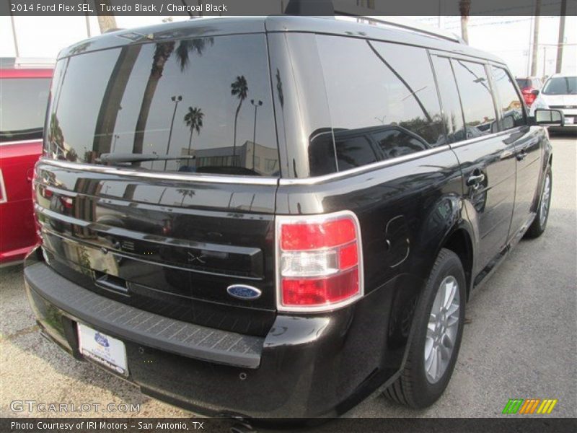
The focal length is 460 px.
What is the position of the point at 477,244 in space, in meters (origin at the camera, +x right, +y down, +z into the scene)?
(1.17, 0.17, 2.82)

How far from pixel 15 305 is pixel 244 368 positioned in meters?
2.96

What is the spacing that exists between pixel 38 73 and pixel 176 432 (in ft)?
11.9

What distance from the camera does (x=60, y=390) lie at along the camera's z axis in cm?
267

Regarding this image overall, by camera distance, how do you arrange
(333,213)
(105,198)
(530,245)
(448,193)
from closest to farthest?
(333,213) → (105,198) → (448,193) → (530,245)

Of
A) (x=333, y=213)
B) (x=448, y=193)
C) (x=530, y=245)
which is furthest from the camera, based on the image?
(x=530, y=245)

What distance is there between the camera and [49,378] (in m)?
2.79

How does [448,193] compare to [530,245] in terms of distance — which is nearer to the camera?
[448,193]

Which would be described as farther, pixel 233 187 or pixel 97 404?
pixel 97 404

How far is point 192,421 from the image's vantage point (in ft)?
7.87

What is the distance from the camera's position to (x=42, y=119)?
418 centimetres

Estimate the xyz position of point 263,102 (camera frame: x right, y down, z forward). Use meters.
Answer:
(-0.09, -0.42, 1.68)

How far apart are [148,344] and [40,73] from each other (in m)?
3.60

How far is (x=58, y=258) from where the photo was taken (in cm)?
242

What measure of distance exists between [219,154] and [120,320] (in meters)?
0.85

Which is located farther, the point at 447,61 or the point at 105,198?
the point at 447,61

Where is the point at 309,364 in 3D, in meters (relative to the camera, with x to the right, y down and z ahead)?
(0.07, 0.53, 1.62)

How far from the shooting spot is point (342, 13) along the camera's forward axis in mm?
2176

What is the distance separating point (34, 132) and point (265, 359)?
3.52 m

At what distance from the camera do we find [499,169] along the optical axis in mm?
3197

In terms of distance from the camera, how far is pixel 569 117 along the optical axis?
13.2 m

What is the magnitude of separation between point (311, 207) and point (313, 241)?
12cm

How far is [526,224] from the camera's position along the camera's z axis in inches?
169
